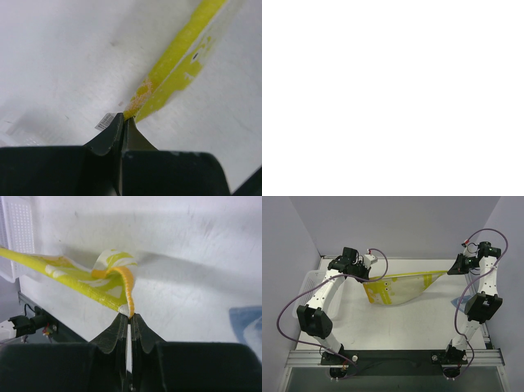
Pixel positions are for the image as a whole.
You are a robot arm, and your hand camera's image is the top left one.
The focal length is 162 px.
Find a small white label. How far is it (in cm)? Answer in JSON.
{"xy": [105, 121], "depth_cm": 36.0}
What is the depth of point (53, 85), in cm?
34.9
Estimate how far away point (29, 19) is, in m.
0.329
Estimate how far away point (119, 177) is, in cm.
5.6
